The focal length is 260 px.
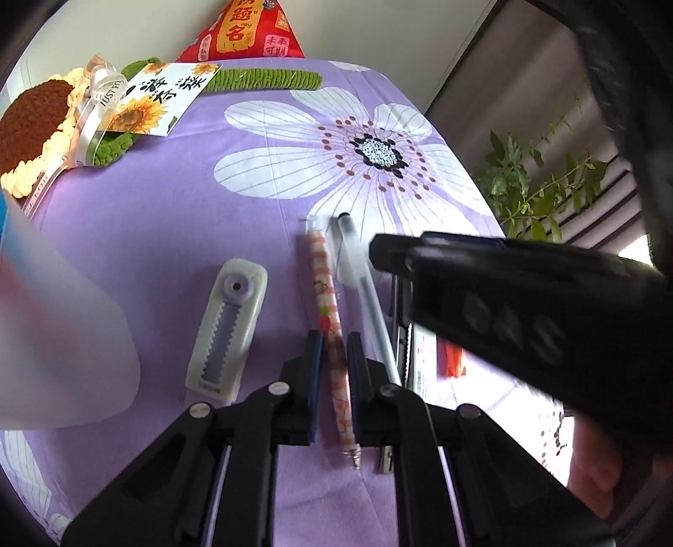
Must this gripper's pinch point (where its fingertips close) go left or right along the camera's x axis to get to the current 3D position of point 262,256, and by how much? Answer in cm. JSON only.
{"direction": "left", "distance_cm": 4.2}

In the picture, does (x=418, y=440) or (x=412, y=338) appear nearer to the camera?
(x=418, y=440)

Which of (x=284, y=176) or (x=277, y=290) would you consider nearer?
(x=277, y=290)

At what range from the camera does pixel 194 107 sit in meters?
0.17

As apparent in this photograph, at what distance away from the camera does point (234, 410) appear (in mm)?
69

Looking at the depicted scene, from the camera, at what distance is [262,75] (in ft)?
0.62

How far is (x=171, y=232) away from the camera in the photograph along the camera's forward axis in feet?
0.42

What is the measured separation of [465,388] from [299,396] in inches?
4.65

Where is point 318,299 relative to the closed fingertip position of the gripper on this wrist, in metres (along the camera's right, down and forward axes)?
(-0.010, -0.022, 0.002)

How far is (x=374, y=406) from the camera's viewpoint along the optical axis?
7.5 centimetres

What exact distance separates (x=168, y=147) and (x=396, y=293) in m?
0.20

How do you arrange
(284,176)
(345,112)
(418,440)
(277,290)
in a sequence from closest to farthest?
(418,440) → (277,290) → (284,176) → (345,112)

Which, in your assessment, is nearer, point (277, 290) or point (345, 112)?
point (277, 290)

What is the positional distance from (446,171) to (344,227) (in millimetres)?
144

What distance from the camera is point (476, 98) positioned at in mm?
531

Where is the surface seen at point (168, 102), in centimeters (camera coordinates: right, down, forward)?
(-13.3, -13.5, 13.5)

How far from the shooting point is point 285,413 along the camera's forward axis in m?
0.07

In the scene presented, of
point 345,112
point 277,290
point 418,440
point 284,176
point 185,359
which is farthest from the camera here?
point 345,112

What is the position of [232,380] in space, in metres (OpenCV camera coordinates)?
(-0.045, 0.045, 0.097)

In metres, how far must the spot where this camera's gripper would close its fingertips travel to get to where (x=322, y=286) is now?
0.03

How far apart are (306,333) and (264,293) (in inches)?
1.14

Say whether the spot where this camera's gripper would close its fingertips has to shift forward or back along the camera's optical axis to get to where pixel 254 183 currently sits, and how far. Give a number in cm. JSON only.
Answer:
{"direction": "forward", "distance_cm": 2.6}

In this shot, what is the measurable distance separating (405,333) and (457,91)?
2.631ft

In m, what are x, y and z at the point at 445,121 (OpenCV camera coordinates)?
(0.340, -0.484, 0.659)

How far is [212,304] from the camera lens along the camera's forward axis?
10.6 cm

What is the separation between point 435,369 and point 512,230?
0.47 meters

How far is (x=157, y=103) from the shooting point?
13.1 centimetres
